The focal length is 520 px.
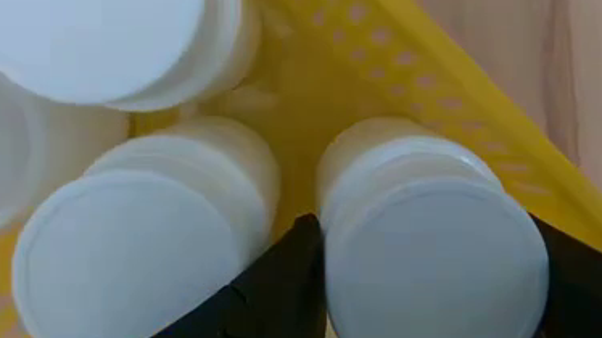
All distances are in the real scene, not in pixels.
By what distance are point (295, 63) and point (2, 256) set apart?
0.332 feet

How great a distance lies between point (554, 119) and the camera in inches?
6.24

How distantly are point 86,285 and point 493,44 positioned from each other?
128 millimetres

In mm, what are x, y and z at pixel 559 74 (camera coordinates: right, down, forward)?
(82, -30, 156)

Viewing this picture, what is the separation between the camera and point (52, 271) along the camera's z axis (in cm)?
9.4

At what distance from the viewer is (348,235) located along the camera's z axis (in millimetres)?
80

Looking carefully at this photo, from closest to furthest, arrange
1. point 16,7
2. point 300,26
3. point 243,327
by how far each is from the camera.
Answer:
1. point 243,327
2. point 16,7
3. point 300,26

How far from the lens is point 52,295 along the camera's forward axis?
0.310ft

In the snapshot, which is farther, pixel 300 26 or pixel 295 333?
pixel 300 26

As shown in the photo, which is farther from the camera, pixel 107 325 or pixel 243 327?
pixel 107 325

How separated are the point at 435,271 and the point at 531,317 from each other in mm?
18

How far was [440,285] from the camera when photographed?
8.0 centimetres

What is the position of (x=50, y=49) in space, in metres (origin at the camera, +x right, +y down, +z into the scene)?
(-0.041, -0.020, 0.090)

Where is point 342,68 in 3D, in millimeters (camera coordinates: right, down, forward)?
(12, -29, 148)

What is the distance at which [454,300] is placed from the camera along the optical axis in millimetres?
81

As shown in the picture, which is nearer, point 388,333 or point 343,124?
point 388,333

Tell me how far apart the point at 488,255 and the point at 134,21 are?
0.225 ft

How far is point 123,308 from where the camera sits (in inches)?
3.72

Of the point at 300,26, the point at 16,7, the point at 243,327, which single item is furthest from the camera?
the point at 300,26

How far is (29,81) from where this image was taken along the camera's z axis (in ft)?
0.299

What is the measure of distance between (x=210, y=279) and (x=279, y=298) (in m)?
0.024

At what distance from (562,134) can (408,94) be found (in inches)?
2.22

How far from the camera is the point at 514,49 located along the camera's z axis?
155 millimetres
